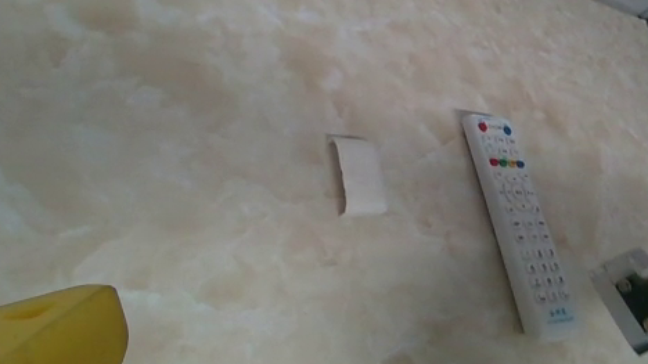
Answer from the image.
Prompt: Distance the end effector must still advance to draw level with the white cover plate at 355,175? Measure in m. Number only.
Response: 0.246

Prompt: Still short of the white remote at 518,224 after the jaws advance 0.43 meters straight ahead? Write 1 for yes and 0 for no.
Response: 0

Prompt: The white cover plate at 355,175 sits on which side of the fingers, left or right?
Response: left

